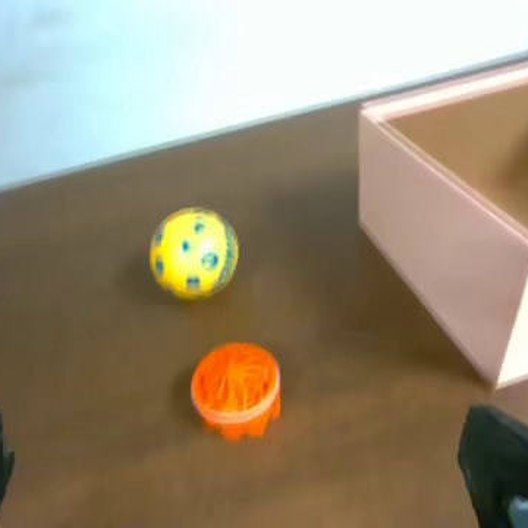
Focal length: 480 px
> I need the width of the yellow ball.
approx. 6.4 cm
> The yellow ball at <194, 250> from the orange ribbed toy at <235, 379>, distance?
approx. 10.0 cm
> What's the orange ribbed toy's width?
approx. 5.1 cm
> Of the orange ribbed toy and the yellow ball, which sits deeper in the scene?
the yellow ball
